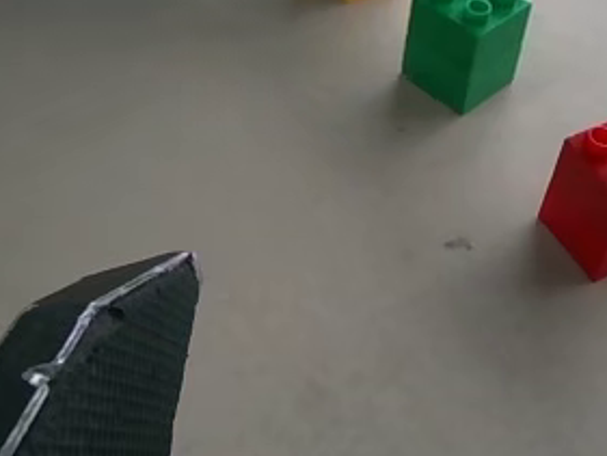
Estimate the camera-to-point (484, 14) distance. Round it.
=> It's about 0.27 meters away.
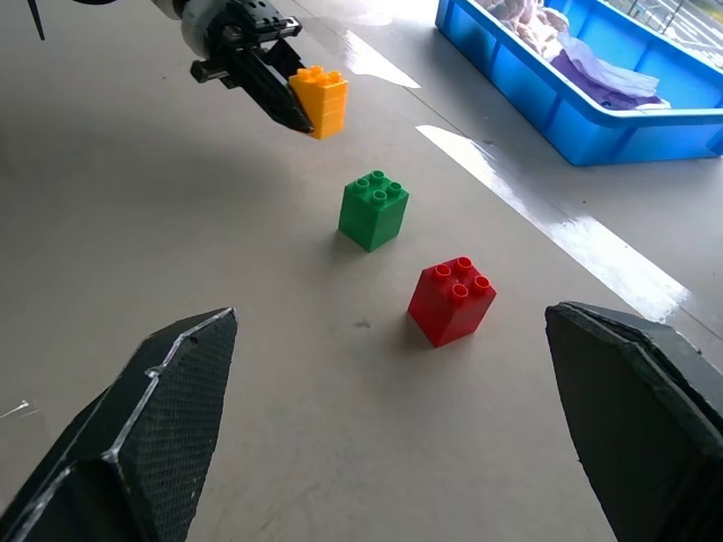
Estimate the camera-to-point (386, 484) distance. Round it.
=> It's about 0.20 meters away.
